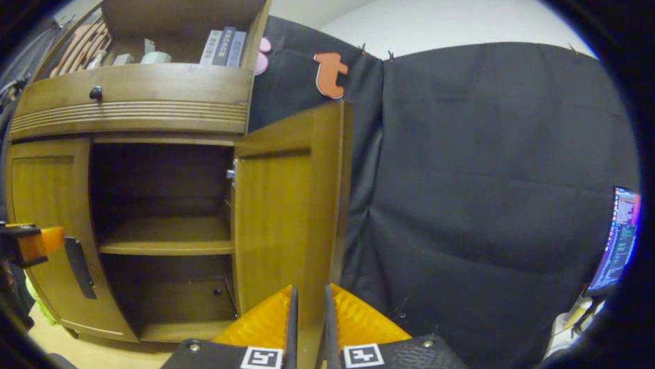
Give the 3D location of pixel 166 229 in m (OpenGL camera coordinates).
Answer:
(-0.345, -0.107, -0.390)

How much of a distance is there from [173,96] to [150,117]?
50 millimetres

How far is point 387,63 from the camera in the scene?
1056 millimetres

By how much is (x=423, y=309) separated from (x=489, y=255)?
1.134ft

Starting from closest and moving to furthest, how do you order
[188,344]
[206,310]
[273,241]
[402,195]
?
1. [188,344]
2. [273,241]
3. [206,310]
4. [402,195]

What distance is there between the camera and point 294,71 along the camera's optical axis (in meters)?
0.808

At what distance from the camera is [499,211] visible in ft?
1.866

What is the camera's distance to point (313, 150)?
14.4 centimetres

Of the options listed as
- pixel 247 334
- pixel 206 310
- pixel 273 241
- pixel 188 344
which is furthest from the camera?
pixel 206 310

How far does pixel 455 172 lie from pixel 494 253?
346mm

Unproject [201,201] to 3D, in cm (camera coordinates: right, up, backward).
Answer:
(-35.5, -5.2, -56.9)

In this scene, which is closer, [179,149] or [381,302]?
[179,149]

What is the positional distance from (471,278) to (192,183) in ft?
3.079

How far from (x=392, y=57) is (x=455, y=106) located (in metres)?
0.605

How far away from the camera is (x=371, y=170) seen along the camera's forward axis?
3.247 feet

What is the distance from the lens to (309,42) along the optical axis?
0.873 metres

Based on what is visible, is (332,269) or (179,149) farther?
(179,149)

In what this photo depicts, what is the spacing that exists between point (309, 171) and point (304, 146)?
0.070 feet

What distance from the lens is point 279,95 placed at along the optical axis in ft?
2.527

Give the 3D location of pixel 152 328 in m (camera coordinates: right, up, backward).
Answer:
(-0.431, -0.410, -0.322)

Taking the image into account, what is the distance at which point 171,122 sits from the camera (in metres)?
0.255

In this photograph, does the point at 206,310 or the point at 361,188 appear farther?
the point at 361,188

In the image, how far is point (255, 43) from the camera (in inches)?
14.06
